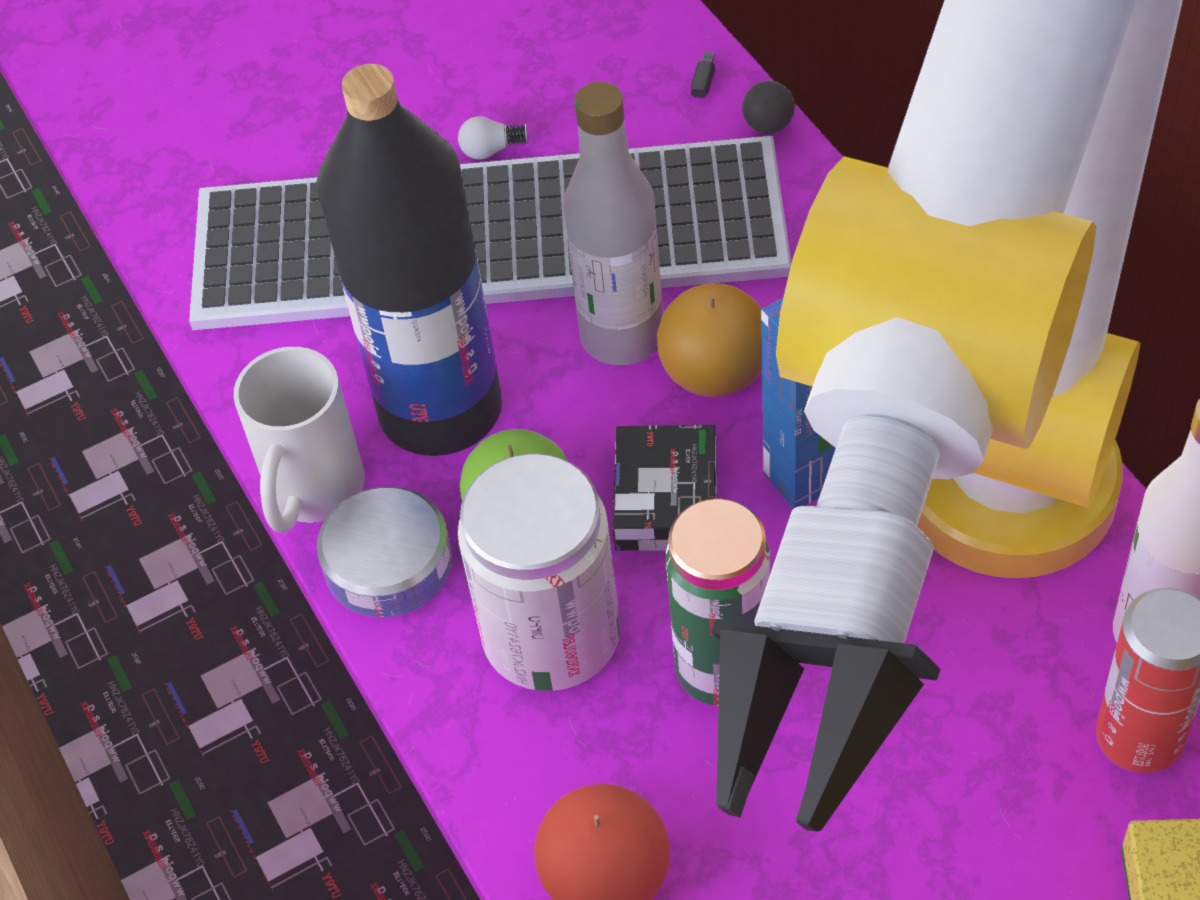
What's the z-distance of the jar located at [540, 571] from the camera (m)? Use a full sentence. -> The jar located at [540, 571] appears at a camera distance of 1.2 m.
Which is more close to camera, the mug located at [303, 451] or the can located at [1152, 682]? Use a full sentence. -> In the depth comparison of the mug located at [303, 451] and the can located at [1152, 682], the closer one is the can.
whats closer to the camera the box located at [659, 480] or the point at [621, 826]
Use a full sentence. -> Between the box located at [659, 480] and the point at [621, 826], the one closer to the camera is the point at [621, 826].
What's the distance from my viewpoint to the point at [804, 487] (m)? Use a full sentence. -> The distance between the lens and the point at [804, 487] is 1.4 m.
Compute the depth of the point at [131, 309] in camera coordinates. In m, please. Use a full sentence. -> Seen from the camera, the point at [131, 309] lies at a depth of 2.5 m.
